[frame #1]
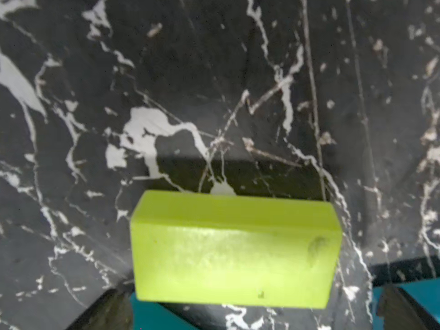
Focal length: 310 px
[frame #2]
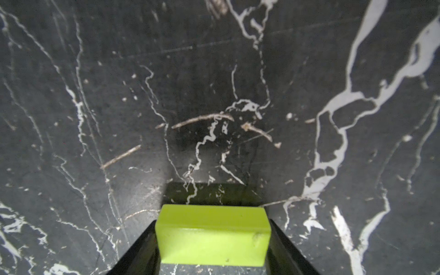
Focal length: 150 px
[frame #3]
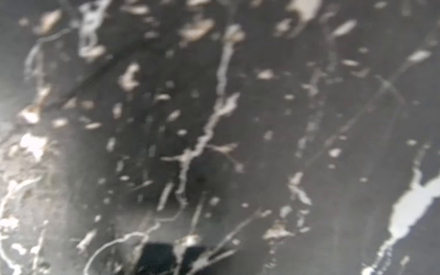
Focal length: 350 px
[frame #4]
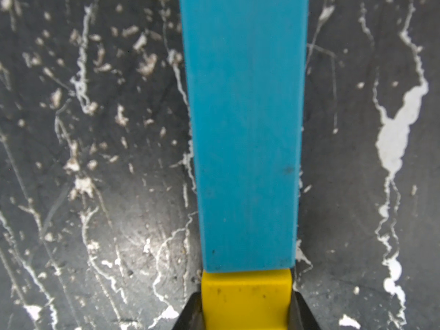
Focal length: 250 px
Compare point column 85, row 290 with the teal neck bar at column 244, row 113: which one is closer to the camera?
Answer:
The closer one is the teal neck bar at column 244, row 113.
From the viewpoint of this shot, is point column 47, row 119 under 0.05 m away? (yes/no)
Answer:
no
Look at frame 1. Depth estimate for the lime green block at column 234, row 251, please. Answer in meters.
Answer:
It's roughly 0.092 m from the lens.
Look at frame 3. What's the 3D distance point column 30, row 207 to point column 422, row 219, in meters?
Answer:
0.112 m
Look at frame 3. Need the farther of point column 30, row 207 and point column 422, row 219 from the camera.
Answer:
It's point column 422, row 219.
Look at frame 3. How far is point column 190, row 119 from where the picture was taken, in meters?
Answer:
Looks like 0.080 m.
